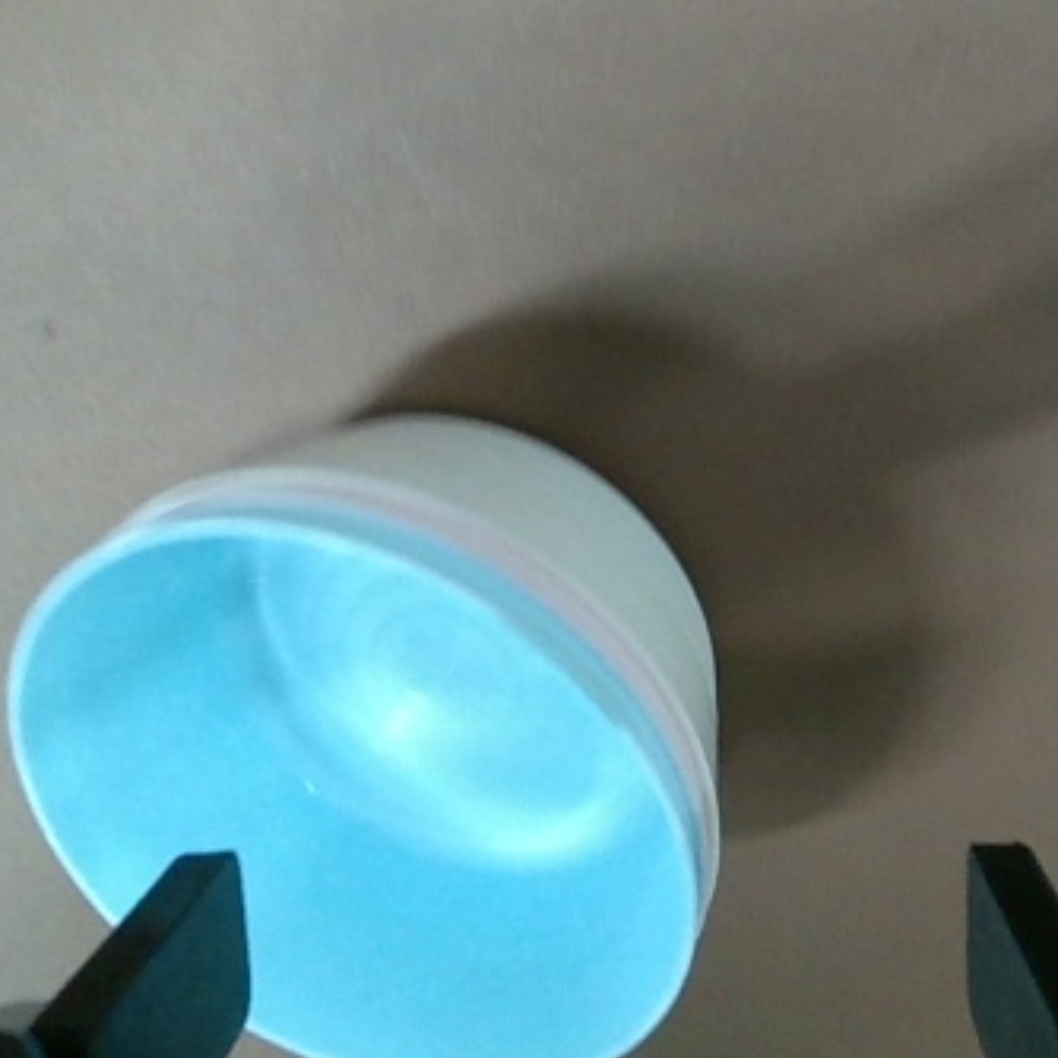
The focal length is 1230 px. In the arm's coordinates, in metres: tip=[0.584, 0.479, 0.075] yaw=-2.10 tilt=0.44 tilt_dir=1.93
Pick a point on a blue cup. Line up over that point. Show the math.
Blue cup: at (619, 625)
Where the gripper would land: (659, 754)
Gap right in the picture ≈ -0.008 m
Gap up in the picture ≈ 0.019 m
Picture right, in the arm's axes = (cos(yaw), sin(yaw)) = (cos(-2.10), sin(-2.10)) = (-0.505, -0.863)
Picture up, in the arm's axes = (-sin(yaw), cos(yaw)) = (0.863, -0.505)
Move = gap right × picture right + gap up × picture up = -0.008 × (-0.505, -0.863) + 0.019 × (0.863, -0.505) = (0.020, -0.003) m
Goal = tip + move = (0.584, 0.479) + (0.020, -0.003) = (0.604, 0.476) m
Distance to move = √(0.020² + (-0.003)²) = 0.02022 m
Already lined up (within 0.02 m)? 0.02022 ≥ 0.02, so no
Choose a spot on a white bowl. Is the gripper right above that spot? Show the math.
White bowl: at (508, 508)
Where the gripper would land: (659, 754)
Gap right in the picture ≈ -0.026 m
Gap up in the picture ≈ 0.032 m
Picture right, in the arm's axes = (cos(yaw), sin(yaw)) = (cos(-2.10), sin(-2.10)) = (-0.505, -0.863)
Picture up, in the arm's axes = (-sin(yaw), cos(yaw)) = (0.863, -0.505)
Move = gap right × picture right + gap up × picture up = -0.026 × (-0.505, -0.863) + 0.032 × (0.863, -0.505) = (0.041, 0.006) m
Goal = tip + move = (0.584, 0.479) + (0.041, 0.006) = (0.625, 0.485) m
Distance to move = √(0.041² + 0.006²) = 0.041 m
Lined up (within 0.02 m)? 0.041 ≥ 0.02, so no
